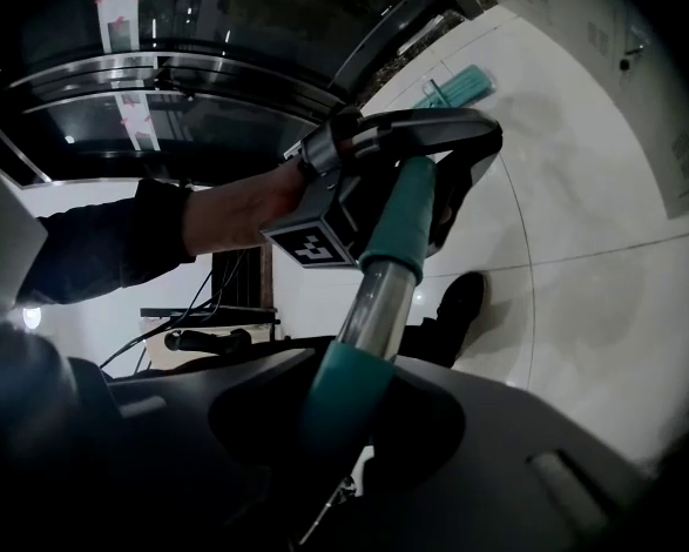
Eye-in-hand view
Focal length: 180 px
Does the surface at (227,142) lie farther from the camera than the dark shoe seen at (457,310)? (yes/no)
yes
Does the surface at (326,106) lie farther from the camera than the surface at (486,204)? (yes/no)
yes
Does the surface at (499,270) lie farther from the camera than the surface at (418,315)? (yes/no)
no
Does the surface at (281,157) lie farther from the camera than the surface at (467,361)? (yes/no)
yes
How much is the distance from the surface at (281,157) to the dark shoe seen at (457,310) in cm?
168 cm
